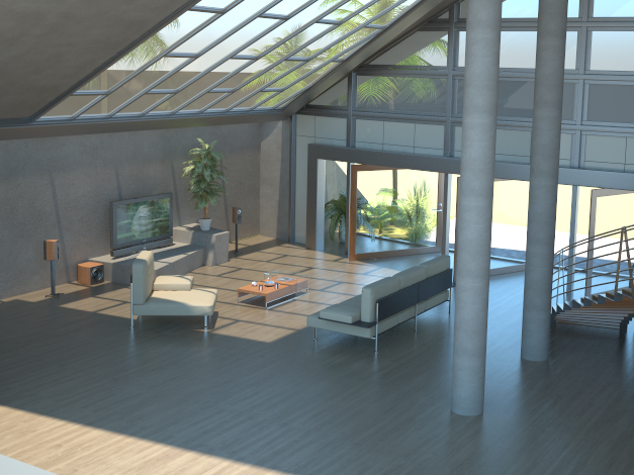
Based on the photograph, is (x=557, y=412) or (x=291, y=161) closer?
(x=557, y=412)

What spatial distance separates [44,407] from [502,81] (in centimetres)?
980

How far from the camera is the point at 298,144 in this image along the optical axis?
1965 centimetres

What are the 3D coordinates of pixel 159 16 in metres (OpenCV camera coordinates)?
(-2.06, -2.89, 11.71)

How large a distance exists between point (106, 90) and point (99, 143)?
9.72 ft

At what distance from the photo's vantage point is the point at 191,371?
11.7 meters

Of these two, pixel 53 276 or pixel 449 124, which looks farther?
pixel 449 124

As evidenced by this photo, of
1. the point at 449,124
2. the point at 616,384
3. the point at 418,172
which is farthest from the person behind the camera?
the point at 418,172

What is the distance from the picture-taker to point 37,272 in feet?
51.2

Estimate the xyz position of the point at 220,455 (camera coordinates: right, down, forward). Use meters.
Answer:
(-0.97, 2.20, 9.29)

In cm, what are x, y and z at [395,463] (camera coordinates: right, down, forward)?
(80, 227, 913)

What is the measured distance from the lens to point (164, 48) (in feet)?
41.9

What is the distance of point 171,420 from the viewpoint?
33.3ft

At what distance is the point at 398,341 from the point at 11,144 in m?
7.08

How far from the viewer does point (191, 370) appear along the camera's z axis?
11776mm

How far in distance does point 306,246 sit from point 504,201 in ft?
15.0

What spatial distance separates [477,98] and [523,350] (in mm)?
4229

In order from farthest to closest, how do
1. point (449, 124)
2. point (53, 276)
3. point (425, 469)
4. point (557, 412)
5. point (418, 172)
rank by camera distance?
point (418, 172) > point (449, 124) > point (53, 276) > point (557, 412) > point (425, 469)

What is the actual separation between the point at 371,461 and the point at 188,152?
1059 centimetres

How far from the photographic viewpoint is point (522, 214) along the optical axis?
57.1 ft

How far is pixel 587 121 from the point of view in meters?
15.3

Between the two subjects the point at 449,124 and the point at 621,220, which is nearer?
the point at 621,220

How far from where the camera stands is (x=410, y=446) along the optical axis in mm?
9530
